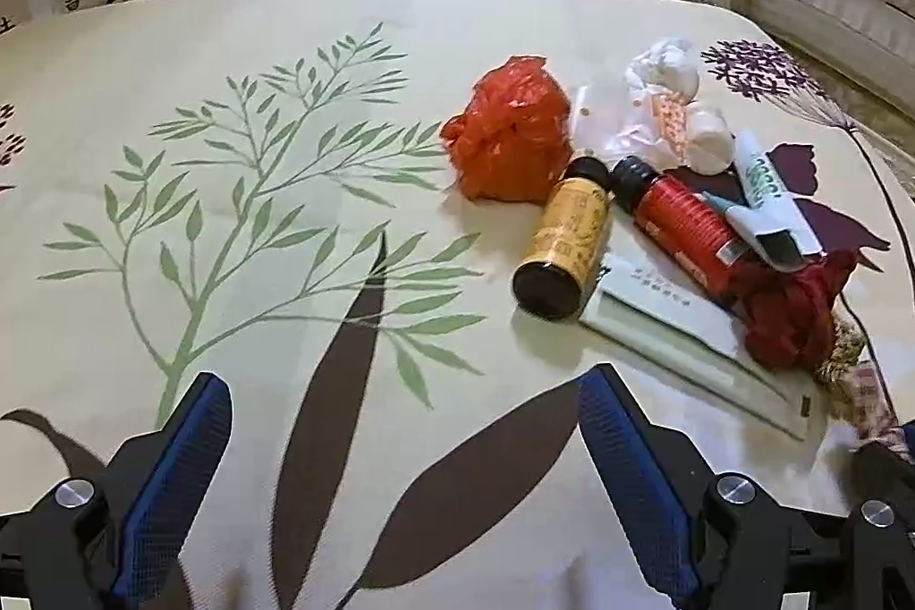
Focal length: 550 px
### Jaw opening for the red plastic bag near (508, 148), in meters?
Roughly 0.049 m.

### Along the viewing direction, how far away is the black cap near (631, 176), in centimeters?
It's about 20.4 cm away.

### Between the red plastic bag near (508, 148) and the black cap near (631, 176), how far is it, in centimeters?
roughly 5.2 cm

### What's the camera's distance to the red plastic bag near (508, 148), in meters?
Looks like 0.202 m.

